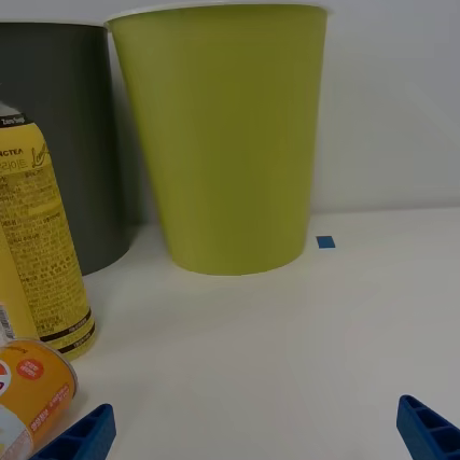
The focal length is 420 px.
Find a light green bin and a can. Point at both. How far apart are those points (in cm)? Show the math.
Light green bin: pixel (226, 122), depth ≈ 35.1 cm
Can: pixel (35, 386), depth ≈ 22.6 cm
Offset in the image plane ≈ 21.3 cm
Depth offset = 35.1 - 22.6 = 12.5 cm
Total distance = √(offset in the image plane² + depth offset²) = √(21.3² + 12.5²) = 24.7 cm
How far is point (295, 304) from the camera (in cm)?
37.3
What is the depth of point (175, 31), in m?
0.31
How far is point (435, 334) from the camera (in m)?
0.32
